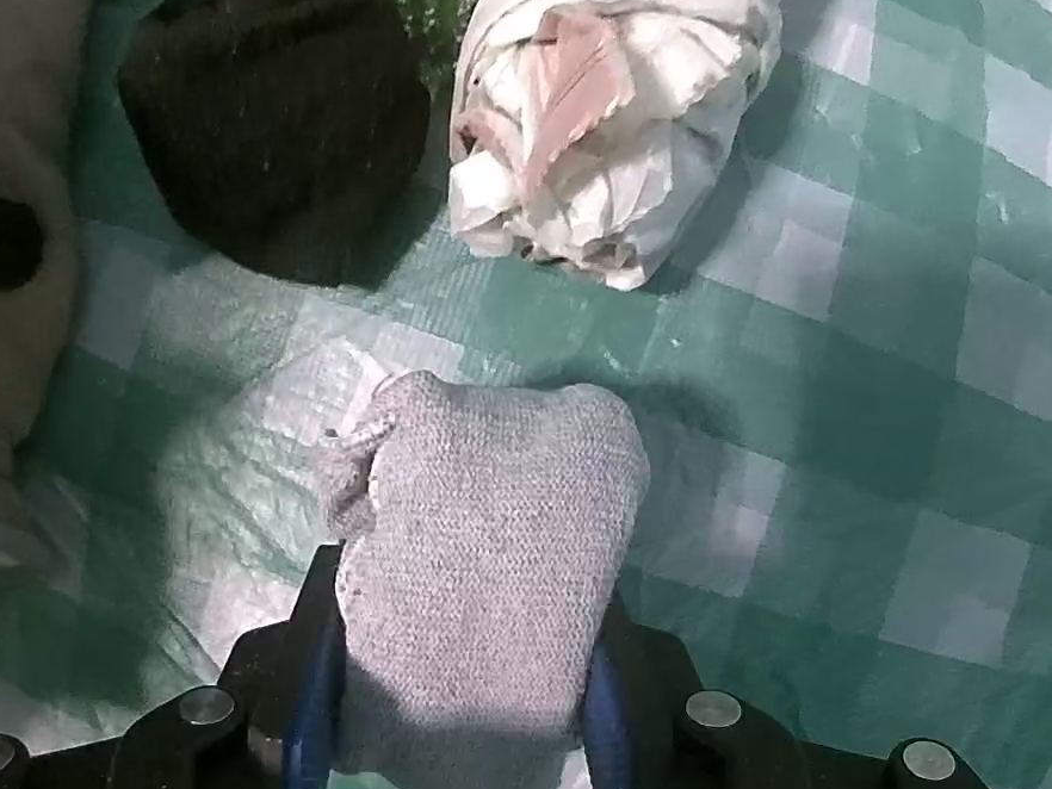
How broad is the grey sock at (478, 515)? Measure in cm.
3.5 cm.
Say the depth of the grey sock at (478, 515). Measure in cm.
9.3 cm.
